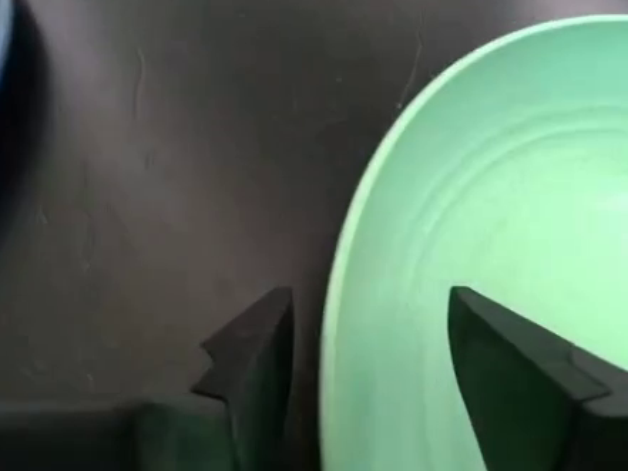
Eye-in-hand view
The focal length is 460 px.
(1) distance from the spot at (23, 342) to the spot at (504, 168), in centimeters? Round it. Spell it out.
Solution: fifteen centimetres
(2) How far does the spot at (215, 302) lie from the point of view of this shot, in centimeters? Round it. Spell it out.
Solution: thirteen centimetres
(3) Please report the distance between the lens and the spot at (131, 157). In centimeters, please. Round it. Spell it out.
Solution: fifteen centimetres
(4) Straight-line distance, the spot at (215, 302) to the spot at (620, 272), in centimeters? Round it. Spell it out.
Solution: thirteen centimetres
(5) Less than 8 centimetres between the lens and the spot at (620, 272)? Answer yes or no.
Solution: no
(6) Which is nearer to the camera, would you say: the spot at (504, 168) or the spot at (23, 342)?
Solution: the spot at (23, 342)
